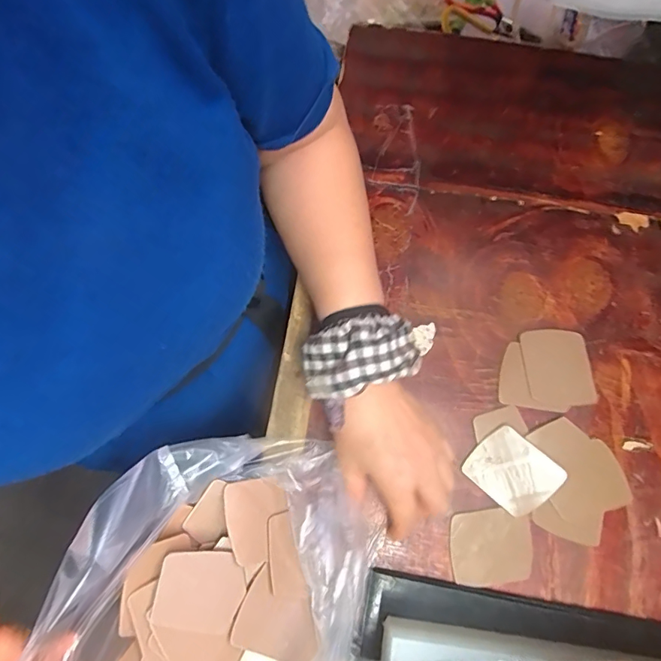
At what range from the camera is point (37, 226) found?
0.176m

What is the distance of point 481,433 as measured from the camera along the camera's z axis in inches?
15.41

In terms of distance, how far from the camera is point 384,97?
46.8 centimetres

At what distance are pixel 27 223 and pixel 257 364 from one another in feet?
0.776

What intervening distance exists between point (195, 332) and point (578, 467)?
341mm

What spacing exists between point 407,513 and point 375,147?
1.132 feet

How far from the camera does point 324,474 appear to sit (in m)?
0.353

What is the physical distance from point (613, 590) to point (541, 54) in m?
0.526

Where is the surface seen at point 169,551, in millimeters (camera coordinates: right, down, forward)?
(-109, 150, 301)

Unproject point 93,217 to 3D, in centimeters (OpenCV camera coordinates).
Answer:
(-9.9, -4.7, 18.5)

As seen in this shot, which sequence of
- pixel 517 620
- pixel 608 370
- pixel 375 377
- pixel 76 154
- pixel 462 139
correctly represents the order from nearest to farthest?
pixel 76 154 → pixel 375 377 → pixel 517 620 → pixel 608 370 → pixel 462 139

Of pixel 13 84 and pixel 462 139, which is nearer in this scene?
pixel 13 84

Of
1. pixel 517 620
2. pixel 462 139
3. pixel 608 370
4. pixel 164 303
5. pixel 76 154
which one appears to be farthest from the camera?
pixel 462 139

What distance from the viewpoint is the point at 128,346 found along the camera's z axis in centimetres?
21.9

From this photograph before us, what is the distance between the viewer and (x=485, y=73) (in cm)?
48.2

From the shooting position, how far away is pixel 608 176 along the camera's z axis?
0.452 m

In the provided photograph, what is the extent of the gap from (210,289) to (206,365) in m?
0.147

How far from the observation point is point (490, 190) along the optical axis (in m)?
0.448

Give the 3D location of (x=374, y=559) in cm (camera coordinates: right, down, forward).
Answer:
(3.7, 19.1, 36.9)

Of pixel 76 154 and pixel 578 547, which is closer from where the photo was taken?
pixel 76 154

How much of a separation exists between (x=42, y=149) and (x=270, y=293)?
0.234 metres

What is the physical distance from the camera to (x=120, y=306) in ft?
0.681

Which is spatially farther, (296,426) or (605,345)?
(605,345)
